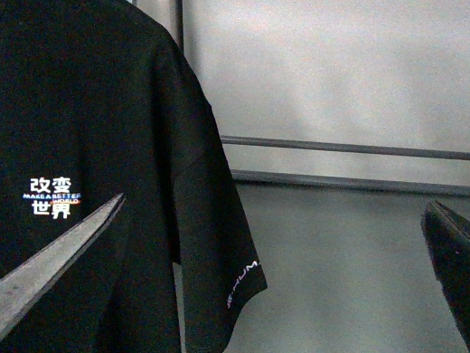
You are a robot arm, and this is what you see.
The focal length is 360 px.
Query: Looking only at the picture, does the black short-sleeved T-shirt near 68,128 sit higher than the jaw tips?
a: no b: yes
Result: b
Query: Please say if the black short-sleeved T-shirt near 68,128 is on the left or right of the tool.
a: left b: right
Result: a
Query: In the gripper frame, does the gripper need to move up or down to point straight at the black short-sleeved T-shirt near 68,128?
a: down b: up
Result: a
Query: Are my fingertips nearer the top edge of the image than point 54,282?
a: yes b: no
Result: a
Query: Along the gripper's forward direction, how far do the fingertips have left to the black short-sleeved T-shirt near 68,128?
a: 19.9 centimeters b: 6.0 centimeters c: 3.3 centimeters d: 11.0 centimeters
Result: a
